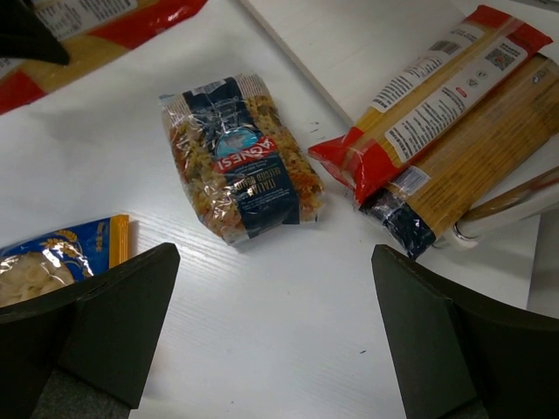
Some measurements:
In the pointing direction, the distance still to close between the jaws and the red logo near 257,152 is 19.7 cm.
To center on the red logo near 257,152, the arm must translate left.
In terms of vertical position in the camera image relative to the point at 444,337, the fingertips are further up.
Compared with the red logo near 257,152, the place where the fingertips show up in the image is lower.
